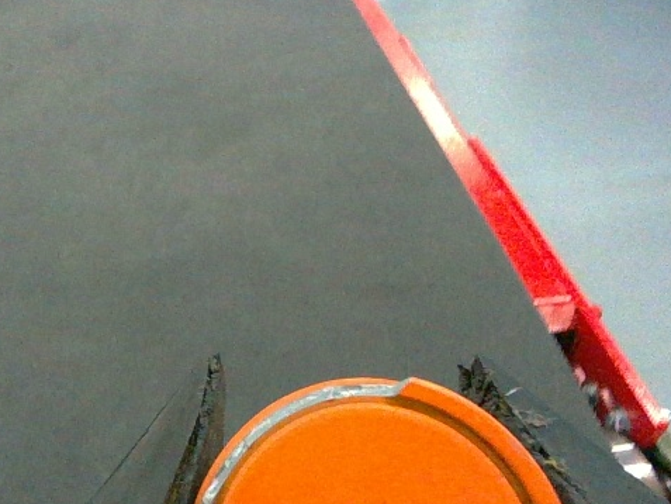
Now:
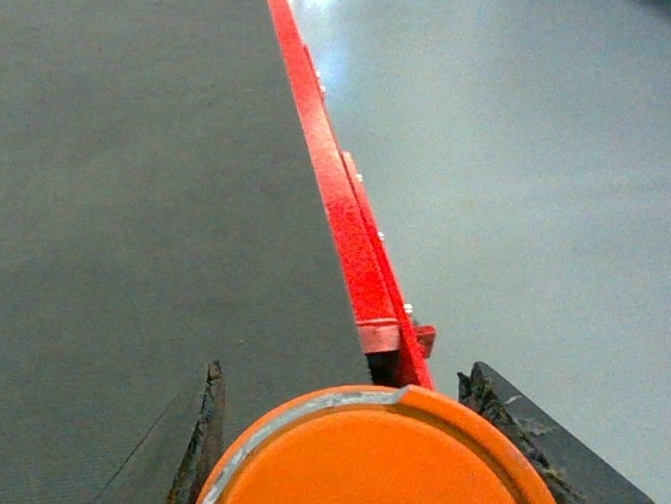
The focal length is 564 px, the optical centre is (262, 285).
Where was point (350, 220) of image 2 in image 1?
[497, 201]
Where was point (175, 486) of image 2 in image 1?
on the gripper
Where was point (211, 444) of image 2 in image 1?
on the gripper
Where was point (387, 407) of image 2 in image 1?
on the gripper
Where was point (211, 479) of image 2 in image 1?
on the gripper
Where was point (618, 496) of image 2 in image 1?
on the gripper
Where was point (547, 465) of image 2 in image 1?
on the gripper
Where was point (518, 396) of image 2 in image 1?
on the gripper
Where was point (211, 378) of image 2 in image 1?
on the gripper
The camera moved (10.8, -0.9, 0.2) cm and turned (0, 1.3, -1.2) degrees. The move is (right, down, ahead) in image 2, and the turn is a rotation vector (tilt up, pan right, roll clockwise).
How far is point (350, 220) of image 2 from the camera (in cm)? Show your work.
Same point in image 1: (497, 201)
Lens distortion: small
Corrected for the turn = (497, 201) rotated by (0, -1.3, 1.2) degrees = (484, 207)
Shift in x = 484 - 350 = 134 px
Pixels from centre = 484 - 262 = 222 px
Depth = (focal length * move right - pixels from centre * move ahead) / shift = (564 * 10.8 - 222 * 0.2) / 134 = (6091.2 - 44.4) / 134 = 6046.8 / 134 = 45.1 cm
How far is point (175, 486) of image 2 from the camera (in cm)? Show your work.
Same point in image 1: it moves with the camera, so can't triangulate
Estimated depth: about 6.8 cm
